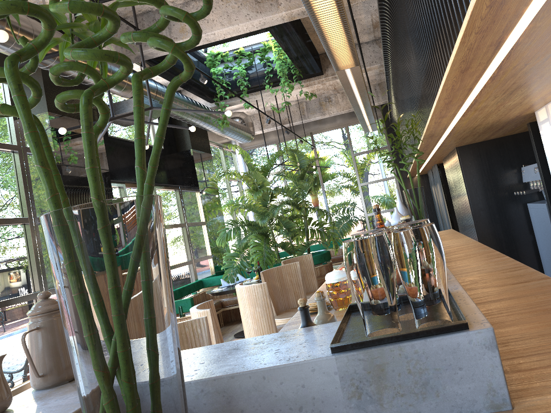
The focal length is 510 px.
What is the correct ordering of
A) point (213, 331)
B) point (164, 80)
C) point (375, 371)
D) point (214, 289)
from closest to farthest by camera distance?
point (375, 371) → point (213, 331) → point (214, 289) → point (164, 80)

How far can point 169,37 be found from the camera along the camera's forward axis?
6286 millimetres

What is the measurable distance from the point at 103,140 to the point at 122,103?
0.55 m

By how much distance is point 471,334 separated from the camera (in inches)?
37.1

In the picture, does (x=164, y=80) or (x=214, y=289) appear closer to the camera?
(x=214, y=289)

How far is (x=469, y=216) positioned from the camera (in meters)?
6.84

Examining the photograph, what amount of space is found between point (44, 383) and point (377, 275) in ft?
2.86

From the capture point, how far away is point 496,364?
932 mm

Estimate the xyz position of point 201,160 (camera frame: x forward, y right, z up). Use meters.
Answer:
(10.07, -1.45, 0.91)

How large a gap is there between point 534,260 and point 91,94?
21.9 feet

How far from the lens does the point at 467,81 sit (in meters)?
2.61

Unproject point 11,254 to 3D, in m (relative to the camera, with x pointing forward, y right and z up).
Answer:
(5.57, -2.72, -0.49)

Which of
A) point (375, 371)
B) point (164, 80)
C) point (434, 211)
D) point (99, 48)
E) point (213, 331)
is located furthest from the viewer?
point (434, 211)

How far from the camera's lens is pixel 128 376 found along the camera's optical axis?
85 centimetres

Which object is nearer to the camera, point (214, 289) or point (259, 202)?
point (214, 289)

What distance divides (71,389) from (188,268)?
8.43 metres

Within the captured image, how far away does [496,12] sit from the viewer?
5.31ft

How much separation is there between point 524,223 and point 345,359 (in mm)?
6216

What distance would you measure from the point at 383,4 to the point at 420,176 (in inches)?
320

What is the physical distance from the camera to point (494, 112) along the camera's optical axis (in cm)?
400

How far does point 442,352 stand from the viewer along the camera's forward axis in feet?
3.13

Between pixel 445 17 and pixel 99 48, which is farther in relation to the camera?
pixel 445 17

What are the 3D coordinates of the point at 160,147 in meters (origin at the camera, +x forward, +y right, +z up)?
(0.92, -0.20, 0.11)
